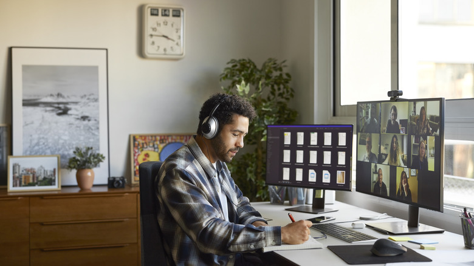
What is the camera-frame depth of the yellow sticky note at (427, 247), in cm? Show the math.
Edge pixels: (419, 246), (435, 247)
Physical size across the line of sight ~ 6.1 cm
Size in pixels = sqrt((435 - 419)**2 + (247 - 246)**2) = 16 px
Focal length ~ 490 px
Distance from the camera = focal length * physical size / size in pixels = 490 * 6.1 / 16 = 186.8 cm
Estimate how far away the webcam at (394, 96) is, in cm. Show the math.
Edge pixels: (387, 94), (402, 94)
Physical size across the line of sight ~ 7.1 cm
Size in pixels = 402 - 387 = 15 px
Distance from the camera = focal length * physical size / size in pixels = 490 * 7.1 / 15 = 231.9 cm
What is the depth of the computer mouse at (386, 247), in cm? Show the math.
Edge pixels: (370, 250), (406, 250)
Physical size across the line of sight ~ 12.8 cm
Size in pixels = 406 - 370 = 36 px
Distance from the camera = focal length * physical size / size in pixels = 490 * 12.8 / 36 = 174.2 cm
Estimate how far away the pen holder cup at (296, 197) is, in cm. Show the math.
Edge pixels: (287, 195), (306, 195)
Physical size across the line of sight ~ 11.0 cm
Size in pixels = 306 - 287 = 19 px
Distance from the camera = focal length * physical size / size in pixels = 490 * 11.0 / 19 = 283.7 cm
